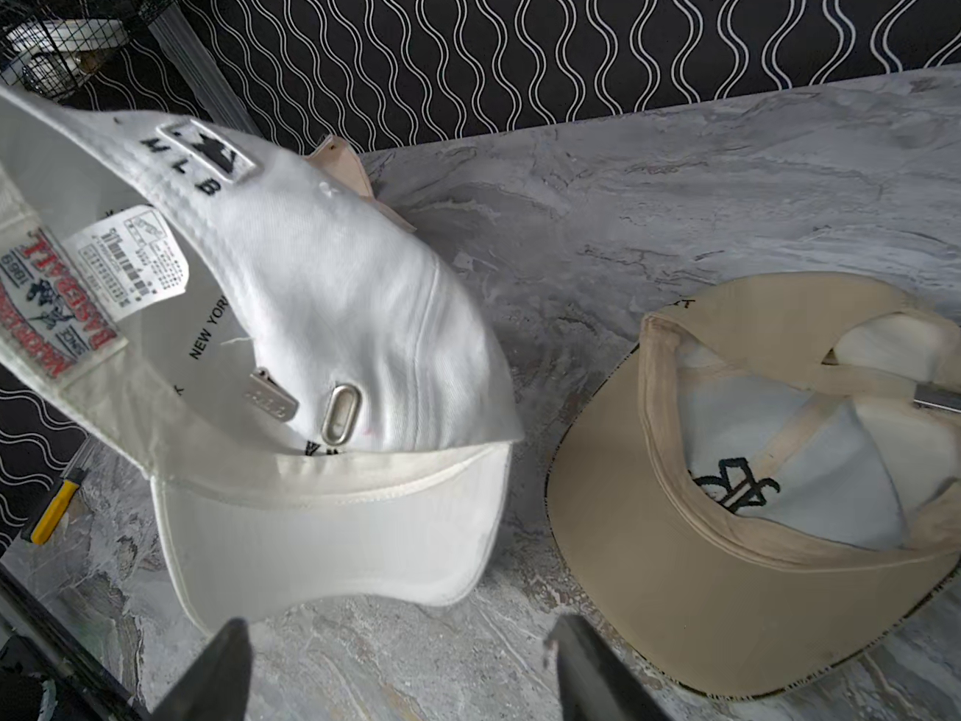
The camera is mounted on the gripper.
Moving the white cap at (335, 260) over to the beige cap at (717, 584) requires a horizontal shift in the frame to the right.
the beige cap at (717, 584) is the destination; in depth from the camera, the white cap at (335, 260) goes farther
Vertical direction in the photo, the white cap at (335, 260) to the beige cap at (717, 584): down.
